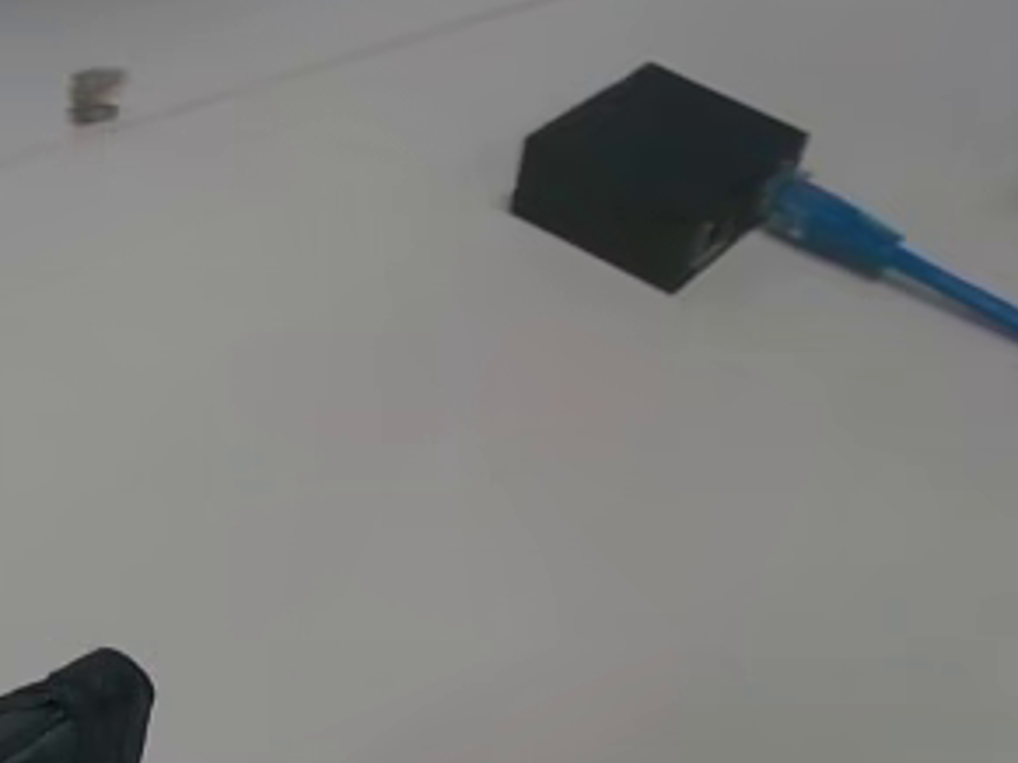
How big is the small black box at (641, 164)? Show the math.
Physical size ≈ 4.9 cm
Endpoints: (554, 121), (757, 223)
Size in pixels = √((757 − 554)² + (223 − 121)²) = 227 px
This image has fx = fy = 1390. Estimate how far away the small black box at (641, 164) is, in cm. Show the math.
Depth = focal length × physical size ÷ size in pixels = 1390 × 4.9 ÷ 227 = 30.0 cm
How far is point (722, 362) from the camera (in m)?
0.274
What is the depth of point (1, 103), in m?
0.302
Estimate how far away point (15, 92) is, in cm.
30.5
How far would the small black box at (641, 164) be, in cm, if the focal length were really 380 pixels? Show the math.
Depth = focal length × physical size ÷ size in pixels = 380 × 4.9 ÷ 227 = 8.2 cm
